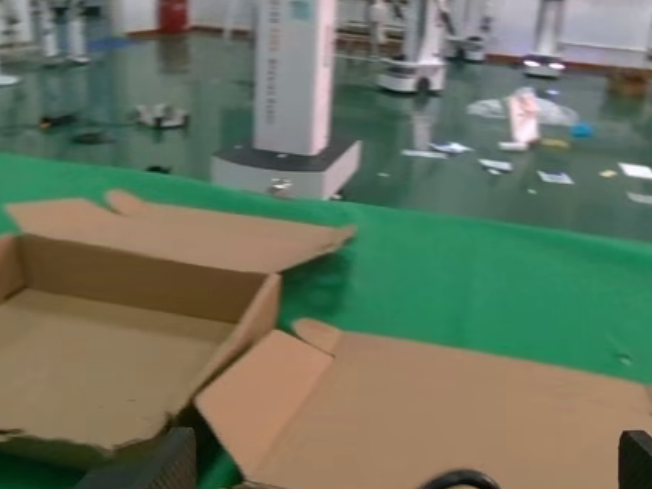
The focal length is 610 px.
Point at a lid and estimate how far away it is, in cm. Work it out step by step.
Location: (215, 239)
Edge pixels: (13, 205), (320, 254)
Apparent size = √((320 − 13)² + (254 − 205)²) = 311 px
True size ≈ 30.2 cm
Depth = focal length × true size ÷ apparent size = 610 × 30.2 ÷ 311 = 59.2 cm
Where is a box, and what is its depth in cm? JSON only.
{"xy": [68, 337], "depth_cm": 47.7}
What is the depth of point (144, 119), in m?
4.225
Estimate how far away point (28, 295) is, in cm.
52.9
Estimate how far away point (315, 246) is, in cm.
63.4
